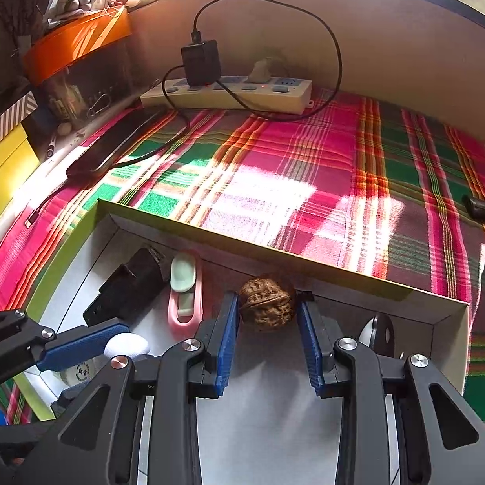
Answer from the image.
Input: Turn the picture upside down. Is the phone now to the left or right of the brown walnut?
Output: right
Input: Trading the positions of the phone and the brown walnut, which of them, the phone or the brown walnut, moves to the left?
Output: the brown walnut
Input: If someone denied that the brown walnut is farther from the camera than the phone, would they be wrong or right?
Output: right
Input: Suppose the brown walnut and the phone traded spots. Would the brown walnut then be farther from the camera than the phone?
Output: yes
